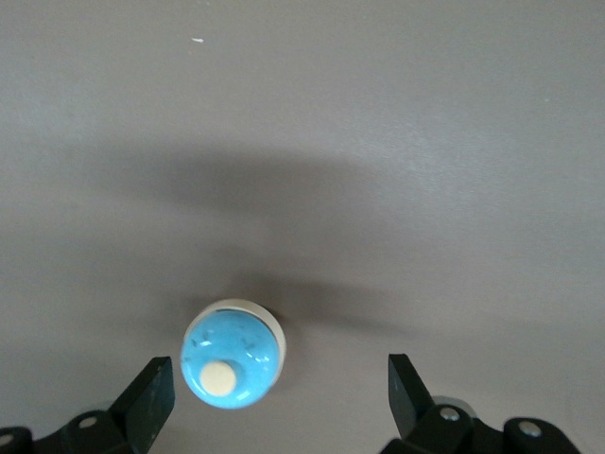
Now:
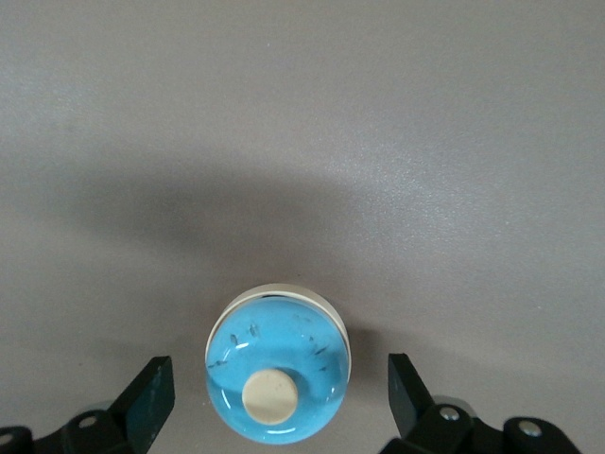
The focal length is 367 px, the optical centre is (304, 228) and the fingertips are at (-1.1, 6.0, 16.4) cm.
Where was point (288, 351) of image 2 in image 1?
[229, 348]
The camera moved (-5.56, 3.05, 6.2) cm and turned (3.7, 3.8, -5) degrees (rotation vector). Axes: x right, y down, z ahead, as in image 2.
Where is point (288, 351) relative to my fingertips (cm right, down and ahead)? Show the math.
Match in image 1: (229, 348)
Lens distortion: small
Without the rotation = (229, 348) rotated by (-3.7, -3.8, 5) degrees = (189, 369)
Shift in x = 189 − 288 = -99 px
Pixels from centre = 189 − 304 = -115 px
Depth = (focal length × move right − pixels from centre × move ahead) / shift = (367 × (-5.56) − (-115) × 6.2) / (-99) = (-2040.52 − (-713)) / (-99) = -1327.52 / (-99) = 13.4 cm
Right of the camera = (x − centre x) × depth / focal length = (288 − 304) × 13.4 / 367 = -0.6 cm
Down from the camera = (y − centre y) × depth / focal length = (351 − 228) × 13.4 / 367 = 4.5 cm
From the fingertips = (right, down, depth) − fingertips = (-0.6, 4.5, 13.4) − (-1.1, 6.0, 16.4) = (0.5, -1.5, -3.0) cm
Between the fingers? maybe
